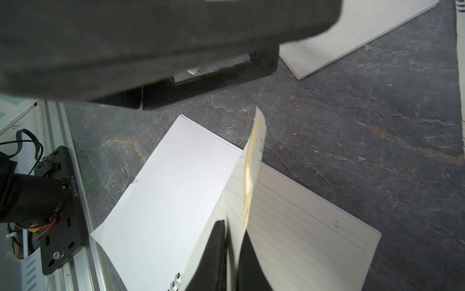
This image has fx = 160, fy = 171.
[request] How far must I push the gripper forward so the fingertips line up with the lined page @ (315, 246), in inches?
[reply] 1.9
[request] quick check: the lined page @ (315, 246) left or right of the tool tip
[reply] right
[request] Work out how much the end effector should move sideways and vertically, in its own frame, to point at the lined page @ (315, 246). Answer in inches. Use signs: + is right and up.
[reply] [3.6, -3.3]
